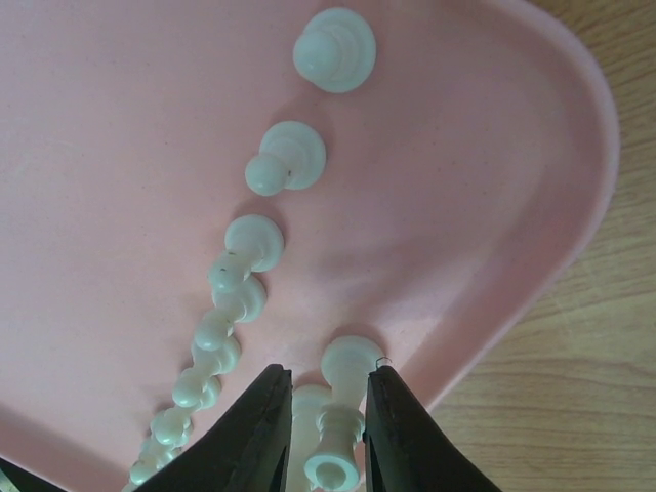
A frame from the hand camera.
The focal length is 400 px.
### Determine whether the white pawn located at (290, 161) is narrower than 1 in. Return a boolean.
True

### How much distance separates the camera from the white pawn located at (290, 161) in inches? Roughly is fine. Just the number.
3

### i need the depth for the pink tray
(Unit: inches) Roughly is fine. Just the number.
4

